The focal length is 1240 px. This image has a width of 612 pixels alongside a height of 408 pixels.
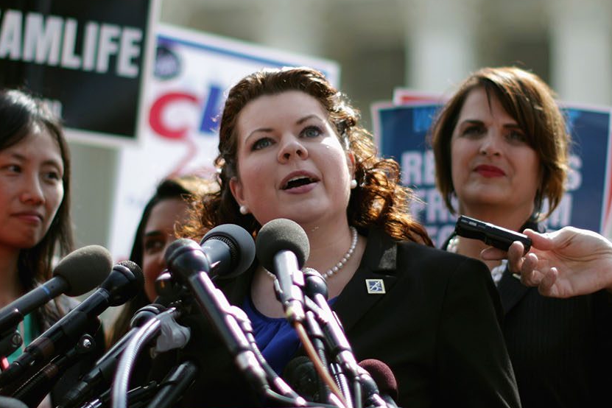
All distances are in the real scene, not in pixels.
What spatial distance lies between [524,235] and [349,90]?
33.0 metres

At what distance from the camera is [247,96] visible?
401cm

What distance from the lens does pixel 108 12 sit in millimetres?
8482

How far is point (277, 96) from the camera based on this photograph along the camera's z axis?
3907mm

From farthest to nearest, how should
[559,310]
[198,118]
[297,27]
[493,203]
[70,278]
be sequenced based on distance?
[297,27]
[198,118]
[493,203]
[559,310]
[70,278]

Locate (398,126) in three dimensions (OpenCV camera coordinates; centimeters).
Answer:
(61, -52, 818)

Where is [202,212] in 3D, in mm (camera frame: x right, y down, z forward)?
(-359, 28, 4353)

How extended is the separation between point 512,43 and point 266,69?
32.3 meters

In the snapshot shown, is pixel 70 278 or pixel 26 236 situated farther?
pixel 26 236

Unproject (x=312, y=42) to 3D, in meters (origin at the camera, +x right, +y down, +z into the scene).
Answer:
(0.17, -4.25, 32.42)

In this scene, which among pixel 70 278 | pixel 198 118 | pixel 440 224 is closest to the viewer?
pixel 70 278

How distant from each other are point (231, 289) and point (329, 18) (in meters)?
30.1

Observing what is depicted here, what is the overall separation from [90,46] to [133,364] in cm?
517

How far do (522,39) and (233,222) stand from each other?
32315 mm

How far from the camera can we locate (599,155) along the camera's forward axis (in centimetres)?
808

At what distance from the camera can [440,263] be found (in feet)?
12.0

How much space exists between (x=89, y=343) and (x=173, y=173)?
7109 millimetres

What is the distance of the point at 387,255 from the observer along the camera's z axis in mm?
3735

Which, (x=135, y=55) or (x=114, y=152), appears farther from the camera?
(x=114, y=152)

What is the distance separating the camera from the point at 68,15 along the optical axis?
27.3 feet

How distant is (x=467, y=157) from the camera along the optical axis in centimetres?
511

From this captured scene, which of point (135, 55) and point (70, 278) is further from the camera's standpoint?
point (135, 55)

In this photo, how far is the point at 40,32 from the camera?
8.26 metres
